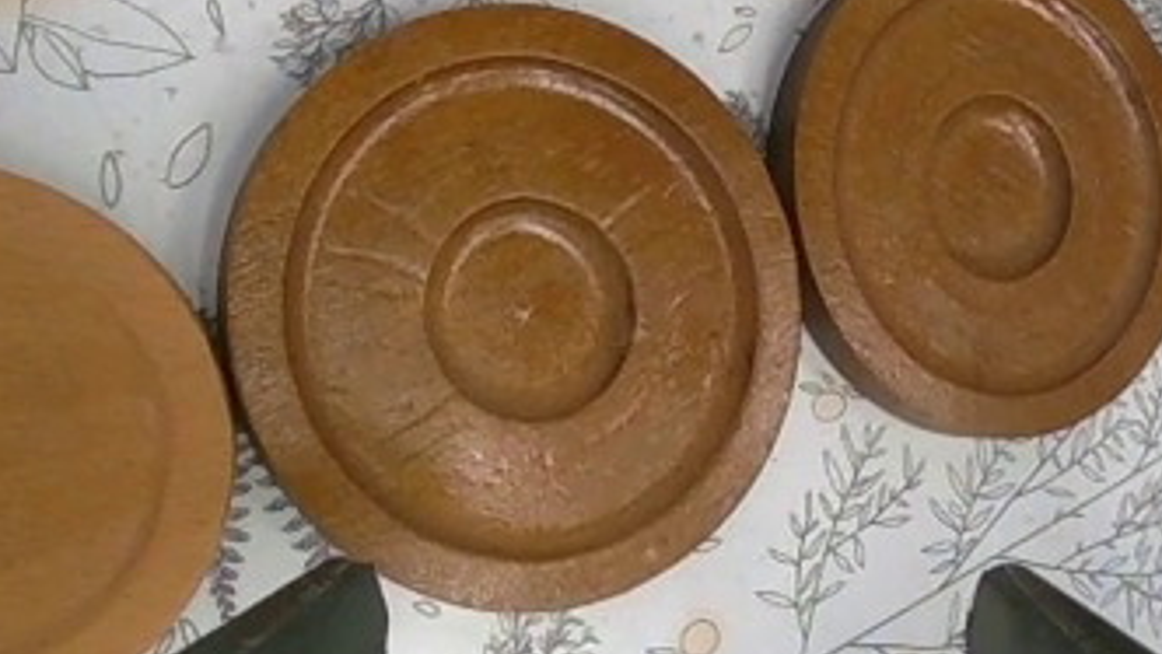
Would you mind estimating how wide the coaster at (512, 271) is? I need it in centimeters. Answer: Approximately 10.6 centimeters.
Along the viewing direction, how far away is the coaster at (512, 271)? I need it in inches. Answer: Around 9.7 inches.
